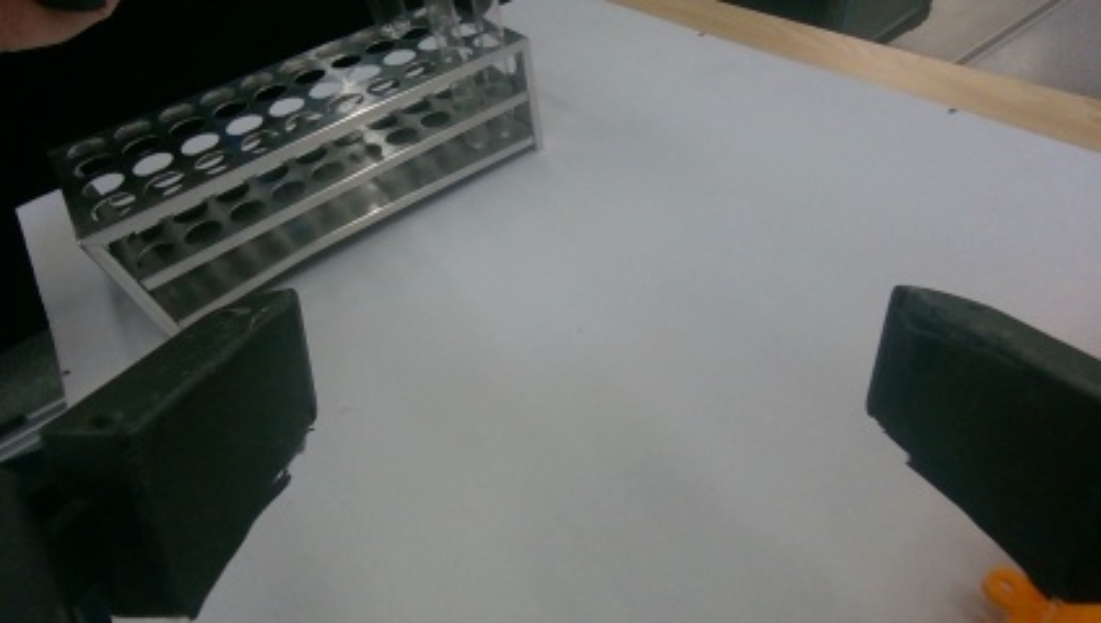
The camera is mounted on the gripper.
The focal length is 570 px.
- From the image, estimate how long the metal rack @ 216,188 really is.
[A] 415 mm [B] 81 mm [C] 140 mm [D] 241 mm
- [D] 241 mm
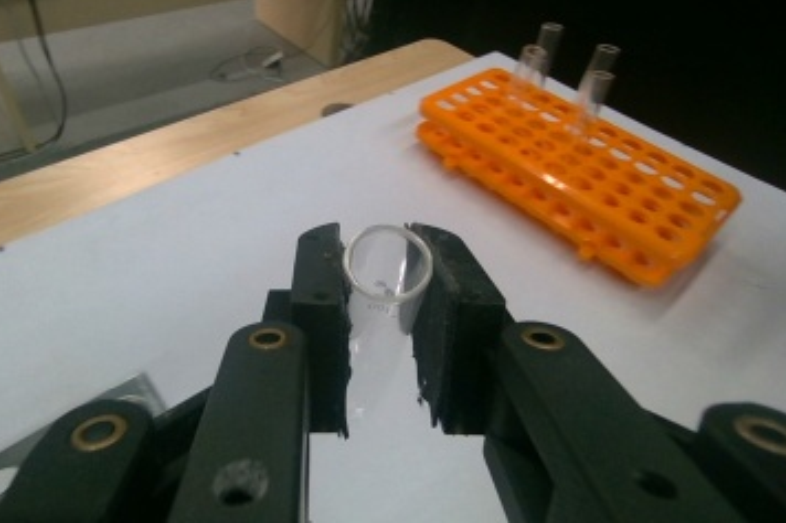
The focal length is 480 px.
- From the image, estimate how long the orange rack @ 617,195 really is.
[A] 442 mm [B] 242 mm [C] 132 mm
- [B] 242 mm
